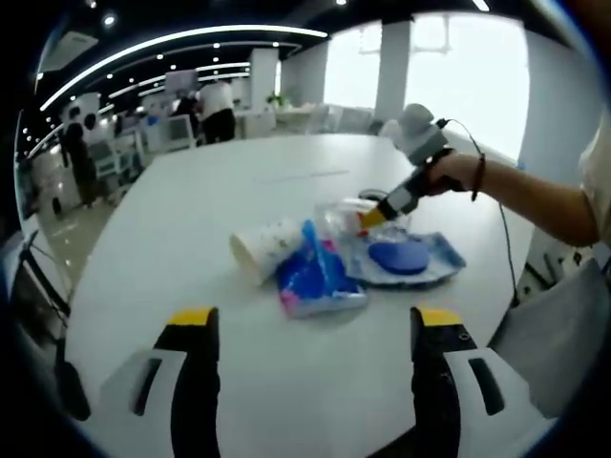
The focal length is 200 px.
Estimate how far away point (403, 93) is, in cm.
223.8
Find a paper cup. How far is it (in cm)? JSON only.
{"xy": [260, 248], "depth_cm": 22.8}
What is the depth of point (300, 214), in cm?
40.2
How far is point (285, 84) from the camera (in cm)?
517.6
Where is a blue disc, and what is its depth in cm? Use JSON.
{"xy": [406, 258], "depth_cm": 29.4}
